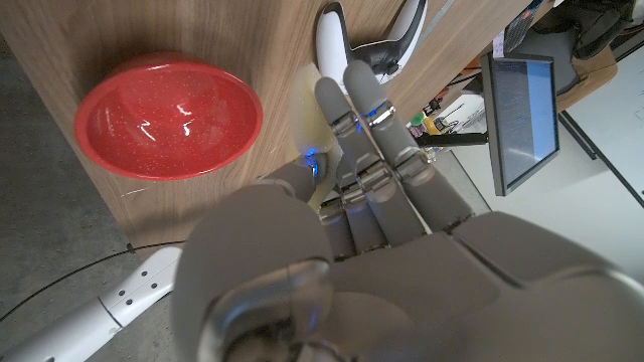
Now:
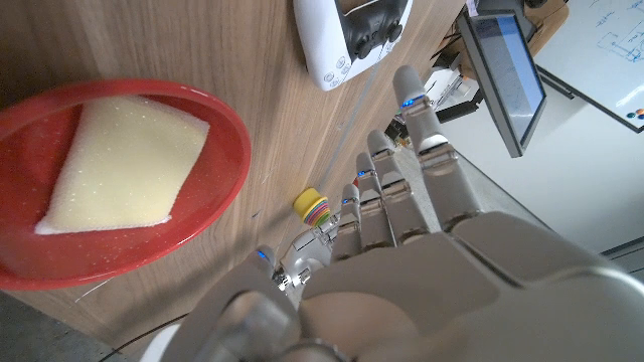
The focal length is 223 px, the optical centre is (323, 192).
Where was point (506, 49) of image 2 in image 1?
[527, 95]
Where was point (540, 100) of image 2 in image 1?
[550, 152]
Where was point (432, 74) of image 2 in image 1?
[460, 96]
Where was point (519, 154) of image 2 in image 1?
[503, 194]
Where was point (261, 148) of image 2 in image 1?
[274, 125]
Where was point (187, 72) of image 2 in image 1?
[233, 64]
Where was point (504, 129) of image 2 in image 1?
[496, 167]
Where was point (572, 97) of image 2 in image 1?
[594, 157]
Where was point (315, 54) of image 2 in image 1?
[325, 71]
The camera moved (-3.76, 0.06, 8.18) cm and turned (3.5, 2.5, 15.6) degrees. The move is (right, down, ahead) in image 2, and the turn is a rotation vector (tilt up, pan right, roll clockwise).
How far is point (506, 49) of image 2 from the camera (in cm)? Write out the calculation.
Match in image 1: (527, 95)
Lens distortion: small, but non-square pixels can throw off triangulation
Depth ~ 72.9 cm
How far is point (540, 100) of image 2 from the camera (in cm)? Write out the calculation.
Match in image 1: (550, 152)
Lens distortion: small, but non-square pixels can throw off triangulation
Depth ~ 89.2 cm
